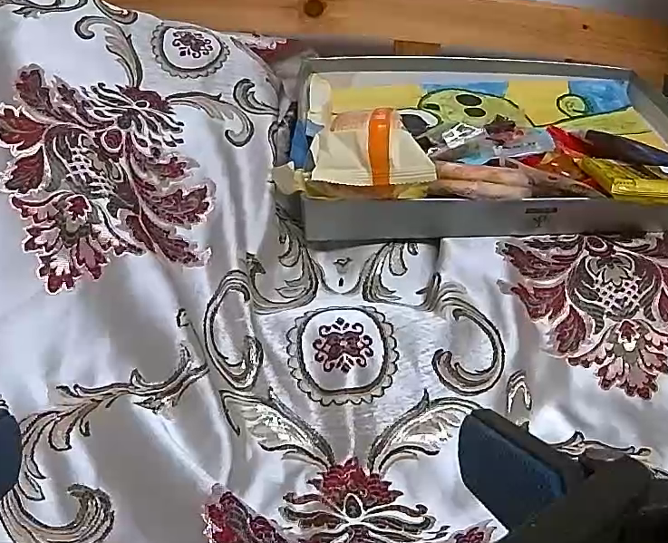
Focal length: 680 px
[request] Judging from the image, how far is the wooden rail at x=369, y=9 from the shallow grey tray at x=523, y=215?
a. 29.5 cm
b. 99.0 cm
c. 54.0 cm
[reply] a.
[request] How far do you reckon the point at x=303, y=174 is from the point at x=220, y=464?
a. 35.6 cm
b. 20.9 cm
c. 60.7 cm
[reply] b.
[request] The shallow grey tray at x=523, y=215 vs the wooden rail at x=369, y=9: is the first one farther from the camera?
a. No
b. Yes
[reply] a.
[request] I want to know how far the point at x=255, y=447 is from the yellow-green packet at x=627, y=177.
a. 103.6 cm
b. 190.3 cm
c. 30.7 cm
d. 56.4 cm
[reply] c.
[request] Is the camera more than 20 cm away from the point at x=274, y=121?
a. Yes
b. No
[reply] a.
[request] At what distance from the camera does the yellow-green packet at x=627, y=177 appear?
a. 43.8 cm
b. 20.8 cm
c. 9.8 cm
[reply] a.
[request] Distance from camera to the point at x=171, y=6: does it exceed 90 cm?
a. No
b. Yes
[reply] a.
[request] the point at x=286, y=113 further than 22 cm from cam
a. Yes
b. No
[reply] a.
